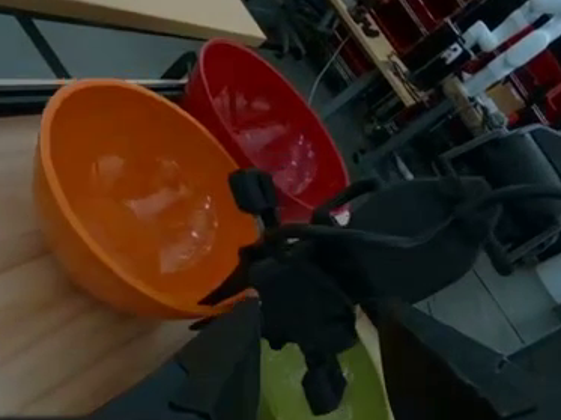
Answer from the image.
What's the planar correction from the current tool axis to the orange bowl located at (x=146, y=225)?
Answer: Left by 5.6 inches, down by 3.4 inches.
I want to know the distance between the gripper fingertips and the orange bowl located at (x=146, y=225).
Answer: 14.8 inches.
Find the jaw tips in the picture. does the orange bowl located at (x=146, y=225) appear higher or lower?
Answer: Higher.
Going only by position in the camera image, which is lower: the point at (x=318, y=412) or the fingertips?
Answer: The point at (x=318, y=412).
